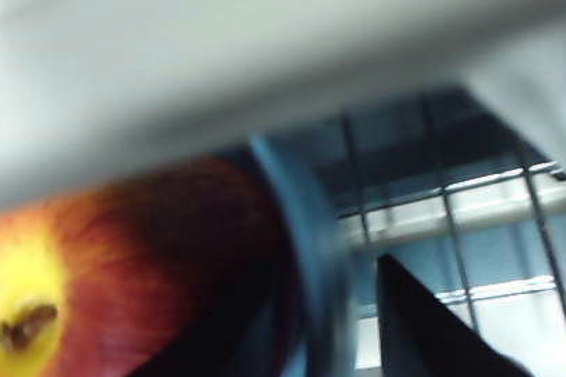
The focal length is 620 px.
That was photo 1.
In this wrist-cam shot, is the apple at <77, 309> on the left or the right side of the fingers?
left

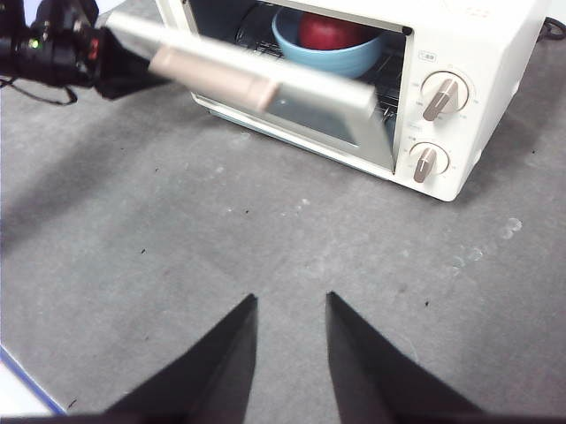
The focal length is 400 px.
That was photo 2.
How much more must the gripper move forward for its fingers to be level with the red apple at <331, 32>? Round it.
roughly 31 cm

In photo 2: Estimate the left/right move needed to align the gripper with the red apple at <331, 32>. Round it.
right 4 cm

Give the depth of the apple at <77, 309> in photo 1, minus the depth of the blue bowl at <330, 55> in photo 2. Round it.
-26 cm

